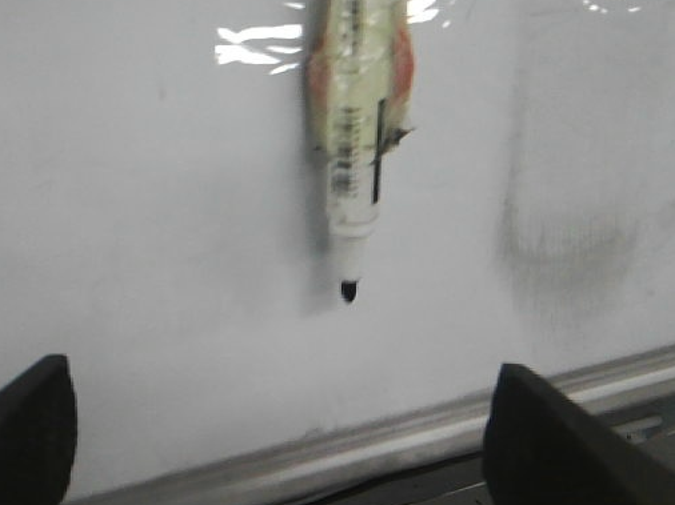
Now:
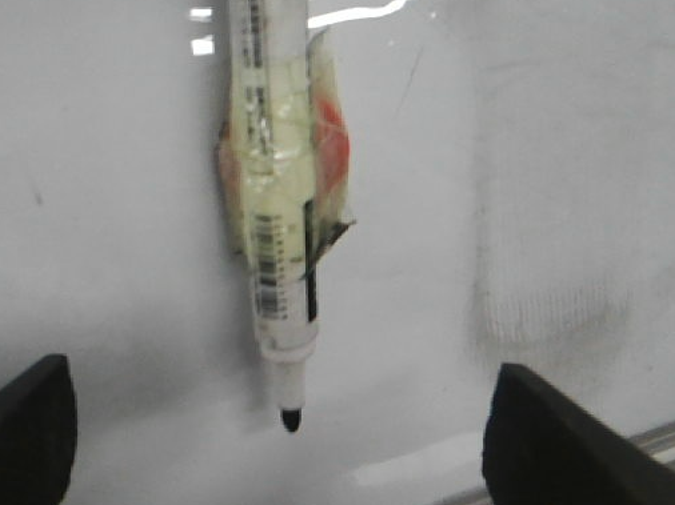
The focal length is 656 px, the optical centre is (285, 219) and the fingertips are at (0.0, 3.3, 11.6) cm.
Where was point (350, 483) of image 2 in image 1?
[388, 370]
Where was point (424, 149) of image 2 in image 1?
[474, 78]
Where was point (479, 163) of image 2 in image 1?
[518, 95]
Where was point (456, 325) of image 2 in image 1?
[488, 237]
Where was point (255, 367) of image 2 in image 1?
[322, 254]
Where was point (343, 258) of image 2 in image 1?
[398, 170]
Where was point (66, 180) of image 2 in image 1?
[185, 80]
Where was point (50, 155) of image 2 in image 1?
[174, 58]
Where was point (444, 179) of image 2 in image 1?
[488, 106]
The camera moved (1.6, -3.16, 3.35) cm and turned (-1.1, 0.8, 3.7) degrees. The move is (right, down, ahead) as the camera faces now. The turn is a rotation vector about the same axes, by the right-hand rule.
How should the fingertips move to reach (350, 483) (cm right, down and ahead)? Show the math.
Same point in image 1: (388, 370)
Lens distortion: small
Corrected for the turn = (388, 370) rotated by (1.1, -0.8, -3.7) degrees = (387, 350)
Parallax in y = 350 - 483 = -133 px
Pixels from centre = 350 - 219 = 131 px
Depth = (focal length * move down - pixels from centre * move ahead) / parallax = (656 * (-3.16) - 131 * 3.35) / (-133) = (-2072.96 - 438.85) / (-133) = -2511.81 / (-133) = 18.9 cm
Right of the camera = (x - centre x) * depth / focal length = (350 - 285) * 18.9 / 656 = 1.9 cm
Down from the camera = (y - centre y) * depth / focal length = (483 - 219) * 18.9 / 656 = 7.6 cm
Offset = (right, down, depth) - fingertips = (1.9, 7.6, 18.9) - (0.0, 3.3, 11.6) = (1.9, 4.3, 7.3) cm
Between the fingers? no
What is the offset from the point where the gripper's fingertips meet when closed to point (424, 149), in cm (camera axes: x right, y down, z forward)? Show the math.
Same point in image 1: (474, 78)
Lens distortion: small
Corrected for the turn = (474, 78) rotated by (1.1, -0.8, -3.7) degrees = (455, 54)
Parallax in y = 54 - 149 = -95 px
Pixels from centre = 54 - 219 = -165 px
Depth = (focal length * move down - pixels from centre * move ahead) / parallax = (656 * (-3.16) - (-165) * 3.35) / (-95) = (-2072.96 - (-552.75)) / (-95) = -1520.21 / (-95) = 16.0 cm
Right of the camera = (x - centre x) * depth / focal length = (424 - 285) * 16.0 / 656 = 3.4 cm
Down from the camera = (y - centre y) * depth / focal length = (149 - 219) * 16.0 / 656 = -1.7 cm
Offset = (right, down, depth) - fingertips = (3.4, -1.7, 16.0) - (0.0, 3.3, 11.6) = (3.4, -5.0, 4.4) cm
Between the fingers? no
